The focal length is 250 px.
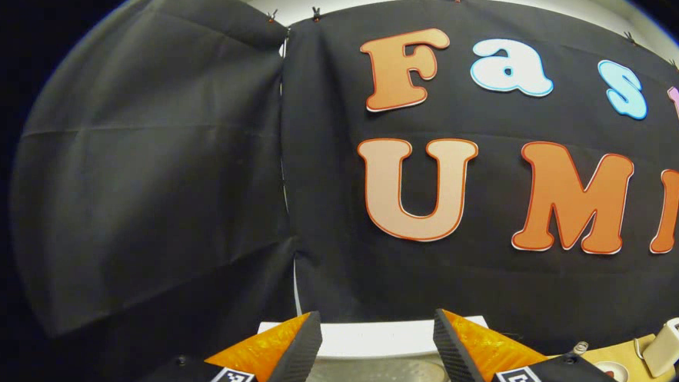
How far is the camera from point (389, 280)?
27.33 inches

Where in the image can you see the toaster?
[668,346]

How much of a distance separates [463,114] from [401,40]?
34.9 centimetres

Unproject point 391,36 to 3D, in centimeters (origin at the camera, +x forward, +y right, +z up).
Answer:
(63.3, 13.8, 57.4)

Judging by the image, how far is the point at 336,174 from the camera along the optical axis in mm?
784

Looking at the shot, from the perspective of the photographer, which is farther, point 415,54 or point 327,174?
point 327,174

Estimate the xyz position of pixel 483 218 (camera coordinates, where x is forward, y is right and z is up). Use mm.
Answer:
(541, 362, -74)

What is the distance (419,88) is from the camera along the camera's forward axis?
1.979 feet

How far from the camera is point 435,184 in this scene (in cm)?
60.2

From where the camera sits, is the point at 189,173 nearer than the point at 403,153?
Yes

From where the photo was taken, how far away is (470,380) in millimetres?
57

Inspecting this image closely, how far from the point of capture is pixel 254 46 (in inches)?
26.87

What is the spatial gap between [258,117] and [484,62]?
0.688 metres

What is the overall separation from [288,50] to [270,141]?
442 mm

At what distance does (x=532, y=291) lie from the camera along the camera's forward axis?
46.3 centimetres

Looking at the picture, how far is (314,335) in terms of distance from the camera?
12.6 centimetres

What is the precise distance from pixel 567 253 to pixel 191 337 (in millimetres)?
1021
